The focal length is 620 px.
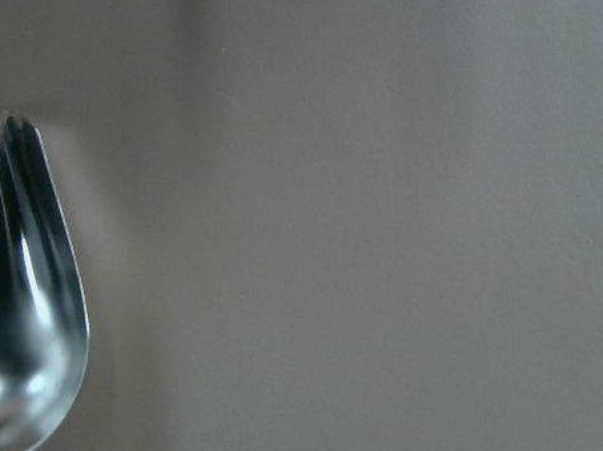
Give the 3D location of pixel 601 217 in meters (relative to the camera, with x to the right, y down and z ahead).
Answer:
(0.139, -0.004, 0.292)

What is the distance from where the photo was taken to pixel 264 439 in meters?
0.292

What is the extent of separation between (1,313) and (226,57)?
5.72 inches

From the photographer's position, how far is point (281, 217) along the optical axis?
0.280 metres

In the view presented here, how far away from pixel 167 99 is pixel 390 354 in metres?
0.156

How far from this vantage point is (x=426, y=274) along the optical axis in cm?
28.9

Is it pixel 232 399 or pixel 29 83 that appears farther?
pixel 232 399

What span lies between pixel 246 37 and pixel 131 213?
0.309 ft

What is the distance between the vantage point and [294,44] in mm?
271

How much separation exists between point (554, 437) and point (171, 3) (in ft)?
0.882

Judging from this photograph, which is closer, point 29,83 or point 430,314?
point 29,83

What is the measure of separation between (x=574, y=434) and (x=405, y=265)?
0.381ft

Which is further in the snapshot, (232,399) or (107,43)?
(232,399)

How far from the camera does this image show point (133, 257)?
27.7 centimetres

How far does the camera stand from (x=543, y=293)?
0.965 ft

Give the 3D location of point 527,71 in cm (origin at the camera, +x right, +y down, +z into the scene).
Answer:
(10.3, -7.0, 28.0)

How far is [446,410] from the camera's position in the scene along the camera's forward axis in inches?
11.71

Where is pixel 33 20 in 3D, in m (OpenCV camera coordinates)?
(-0.117, -0.090, 0.261)

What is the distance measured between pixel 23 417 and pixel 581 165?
26.8cm

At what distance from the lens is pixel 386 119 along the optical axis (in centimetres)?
27.8

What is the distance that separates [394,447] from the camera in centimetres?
29.8
